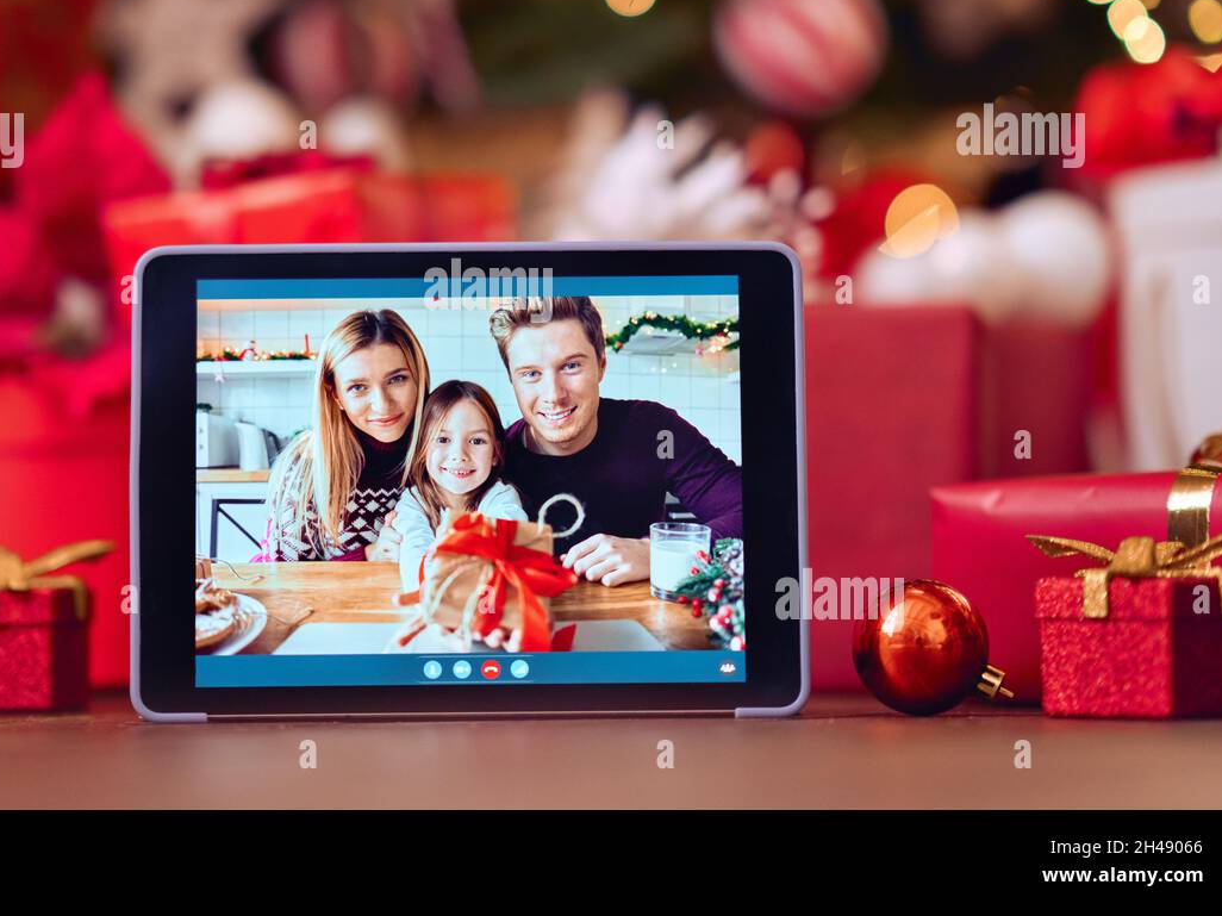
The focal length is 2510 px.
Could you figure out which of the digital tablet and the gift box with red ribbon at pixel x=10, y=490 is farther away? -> the gift box with red ribbon
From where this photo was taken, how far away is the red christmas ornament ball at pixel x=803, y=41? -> ~1.39 m
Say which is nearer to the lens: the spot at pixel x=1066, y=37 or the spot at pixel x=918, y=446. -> the spot at pixel x=918, y=446
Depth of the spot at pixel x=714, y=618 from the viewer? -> ~0.89 m
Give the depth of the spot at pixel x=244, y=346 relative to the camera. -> ~0.91 m
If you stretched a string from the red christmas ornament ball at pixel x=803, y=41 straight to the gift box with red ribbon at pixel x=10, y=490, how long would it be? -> ~0.54 m
